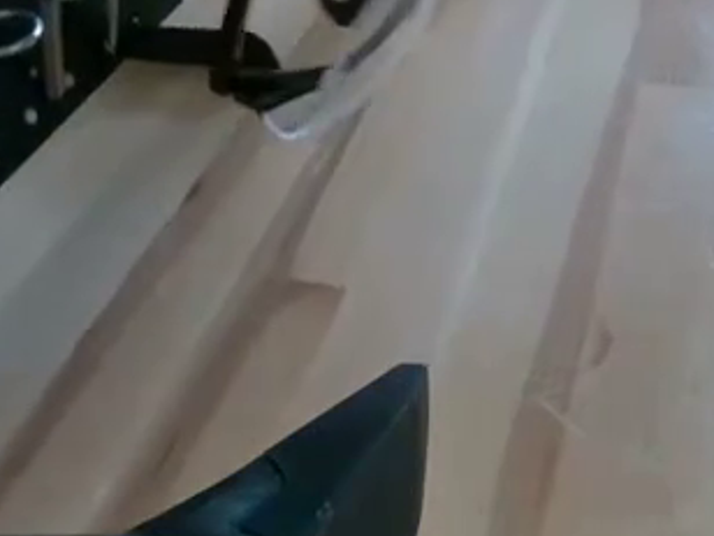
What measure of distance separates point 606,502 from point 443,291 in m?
0.096

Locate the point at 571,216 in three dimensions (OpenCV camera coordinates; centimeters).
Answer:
(8.2, -2.0, 27.9)

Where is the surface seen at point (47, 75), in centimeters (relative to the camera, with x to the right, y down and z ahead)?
(-12.6, -8.0, 33.6)

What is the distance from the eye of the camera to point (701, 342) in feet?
0.752

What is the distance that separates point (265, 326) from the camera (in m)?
0.276

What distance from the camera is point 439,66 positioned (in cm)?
36.4

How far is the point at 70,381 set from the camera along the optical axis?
278mm

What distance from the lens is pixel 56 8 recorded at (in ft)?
1.016

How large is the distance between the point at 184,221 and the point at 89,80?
9.3 cm

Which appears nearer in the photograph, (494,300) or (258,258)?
(494,300)

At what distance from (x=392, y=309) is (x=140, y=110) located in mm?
190

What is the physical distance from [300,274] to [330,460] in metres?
0.214

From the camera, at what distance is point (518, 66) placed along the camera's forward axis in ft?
1.155

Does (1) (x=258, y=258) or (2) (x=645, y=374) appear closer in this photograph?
(2) (x=645, y=374)

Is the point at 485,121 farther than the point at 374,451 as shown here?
Yes

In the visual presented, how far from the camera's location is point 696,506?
19.5cm

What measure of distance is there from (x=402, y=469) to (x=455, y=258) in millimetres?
193

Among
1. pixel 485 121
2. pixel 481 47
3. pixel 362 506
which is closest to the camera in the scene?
pixel 362 506

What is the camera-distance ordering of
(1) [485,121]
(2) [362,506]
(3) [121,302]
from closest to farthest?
(2) [362,506] → (3) [121,302] → (1) [485,121]

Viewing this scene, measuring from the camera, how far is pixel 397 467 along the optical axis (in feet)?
0.288

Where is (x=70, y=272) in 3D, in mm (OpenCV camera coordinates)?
(-110, 2, 317)

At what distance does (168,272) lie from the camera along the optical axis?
305 millimetres

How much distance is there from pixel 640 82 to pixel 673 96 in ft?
0.058
